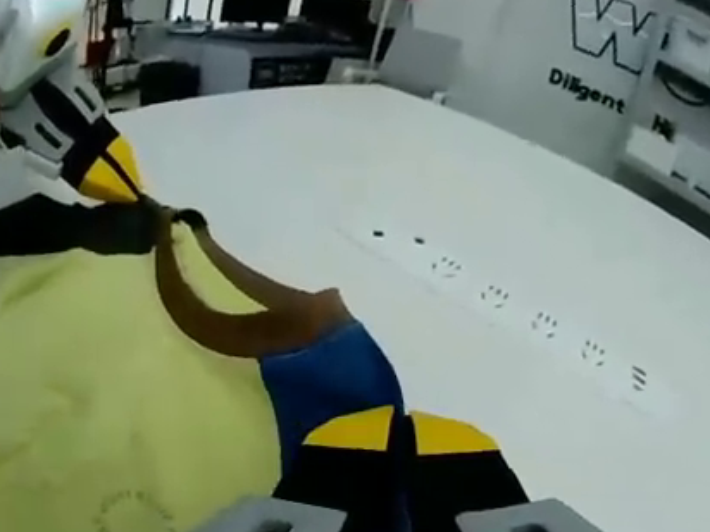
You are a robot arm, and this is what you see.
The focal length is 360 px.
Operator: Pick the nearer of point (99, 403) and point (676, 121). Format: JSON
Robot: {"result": "point (99, 403)"}
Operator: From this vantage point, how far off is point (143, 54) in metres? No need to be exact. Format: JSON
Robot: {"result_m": 3.3}
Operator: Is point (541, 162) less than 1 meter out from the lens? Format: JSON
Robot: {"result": true}
